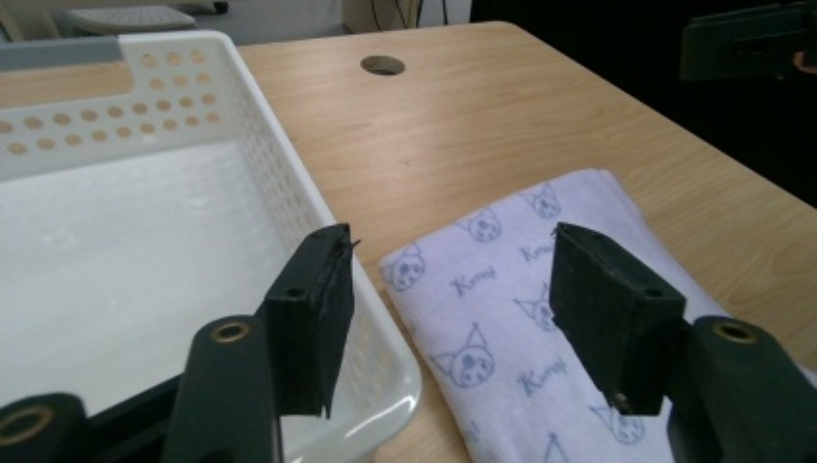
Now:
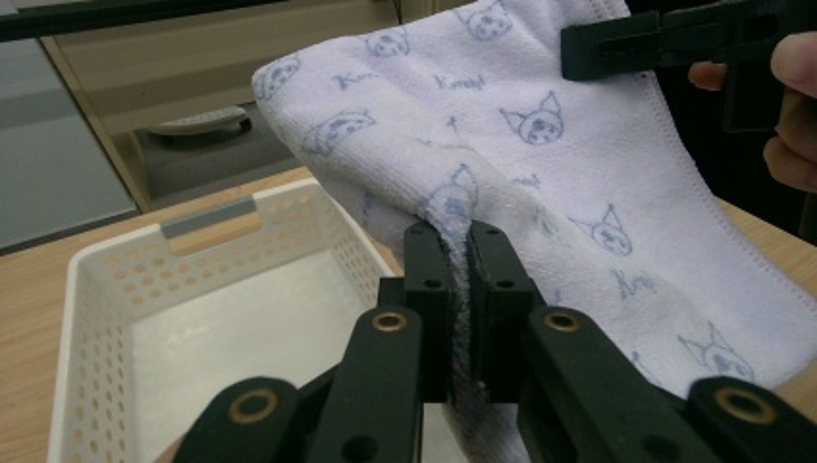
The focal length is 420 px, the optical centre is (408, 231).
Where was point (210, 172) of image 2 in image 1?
hidden
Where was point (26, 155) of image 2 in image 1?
out of view
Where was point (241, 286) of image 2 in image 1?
[102, 169]
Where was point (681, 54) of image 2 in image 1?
moved
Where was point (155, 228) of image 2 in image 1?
out of view
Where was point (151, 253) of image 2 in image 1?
out of view
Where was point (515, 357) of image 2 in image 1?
on the gripper
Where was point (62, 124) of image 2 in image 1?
out of view
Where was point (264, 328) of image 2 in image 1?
[121, 224]
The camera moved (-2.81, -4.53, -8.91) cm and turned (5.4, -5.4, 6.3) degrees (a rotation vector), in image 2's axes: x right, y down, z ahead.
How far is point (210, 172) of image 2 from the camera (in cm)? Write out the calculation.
Same point in image 1: hidden, so can't triangulate
Depth ≈ 163.3 cm
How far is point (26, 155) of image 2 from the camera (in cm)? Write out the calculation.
Same point in image 1: out of view, so can't triangulate
Depth ≈ 112.3 cm
